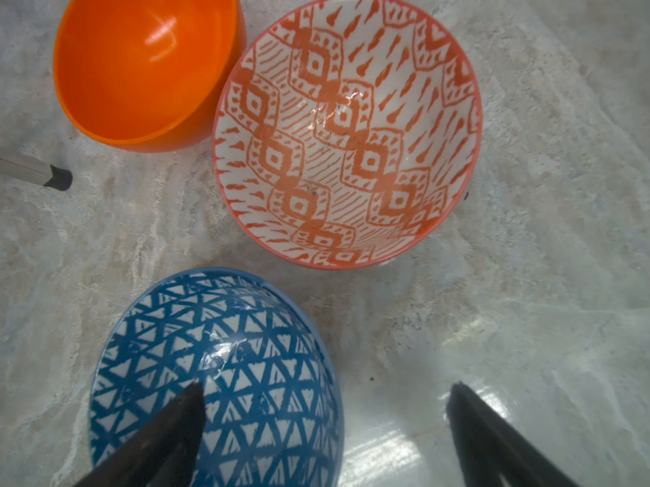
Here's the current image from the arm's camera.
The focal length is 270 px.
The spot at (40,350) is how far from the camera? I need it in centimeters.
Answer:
21.0 centimeters
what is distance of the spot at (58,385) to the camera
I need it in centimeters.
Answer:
20.3 centimeters
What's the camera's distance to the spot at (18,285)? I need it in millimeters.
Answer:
222 millimeters
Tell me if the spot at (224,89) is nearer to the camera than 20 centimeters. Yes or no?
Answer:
yes
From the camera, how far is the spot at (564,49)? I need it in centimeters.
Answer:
15.9 centimeters
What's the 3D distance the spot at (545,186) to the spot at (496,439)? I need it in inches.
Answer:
5.6 inches
